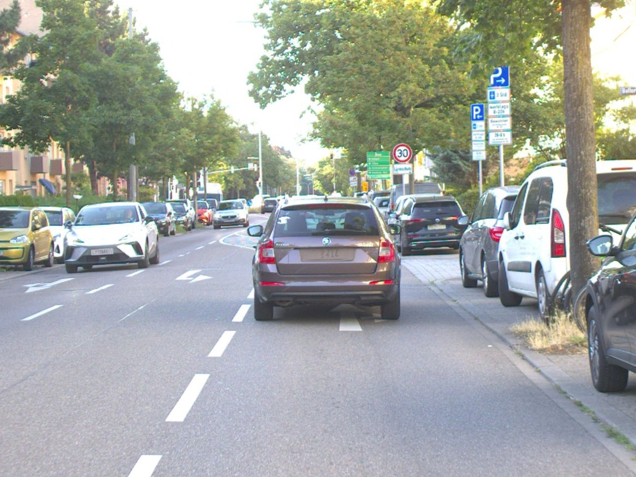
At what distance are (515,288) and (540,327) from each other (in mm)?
3882

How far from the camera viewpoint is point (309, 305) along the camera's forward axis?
19464 millimetres

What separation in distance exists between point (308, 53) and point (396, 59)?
1018cm

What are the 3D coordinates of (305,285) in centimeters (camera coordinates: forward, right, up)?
(1903, -14, -51)

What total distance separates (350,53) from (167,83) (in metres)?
6.70

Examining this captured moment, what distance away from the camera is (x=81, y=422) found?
1144cm

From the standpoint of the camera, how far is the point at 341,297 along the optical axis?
19.1m

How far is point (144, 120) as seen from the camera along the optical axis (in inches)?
2378

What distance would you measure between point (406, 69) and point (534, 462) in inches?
1687

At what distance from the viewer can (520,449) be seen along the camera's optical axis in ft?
34.0

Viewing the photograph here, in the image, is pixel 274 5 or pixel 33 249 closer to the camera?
pixel 33 249

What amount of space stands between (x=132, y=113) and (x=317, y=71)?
6930 millimetres

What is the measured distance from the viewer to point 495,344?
1719cm

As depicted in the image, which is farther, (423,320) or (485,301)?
(485,301)

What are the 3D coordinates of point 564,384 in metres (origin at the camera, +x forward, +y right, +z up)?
(13.80, 1.97, -1.16)

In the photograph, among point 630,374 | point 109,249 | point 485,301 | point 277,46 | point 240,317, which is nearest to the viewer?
point 630,374

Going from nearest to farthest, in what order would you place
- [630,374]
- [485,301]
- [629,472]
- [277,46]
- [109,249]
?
[629,472] → [630,374] → [485,301] → [109,249] → [277,46]

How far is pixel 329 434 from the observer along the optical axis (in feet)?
35.5

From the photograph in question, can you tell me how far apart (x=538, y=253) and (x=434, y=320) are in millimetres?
1456

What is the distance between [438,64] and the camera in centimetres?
5371

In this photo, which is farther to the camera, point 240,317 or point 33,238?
point 33,238

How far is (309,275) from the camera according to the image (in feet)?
62.8

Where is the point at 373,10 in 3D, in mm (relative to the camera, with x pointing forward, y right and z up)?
(63738, 2057, 8394)
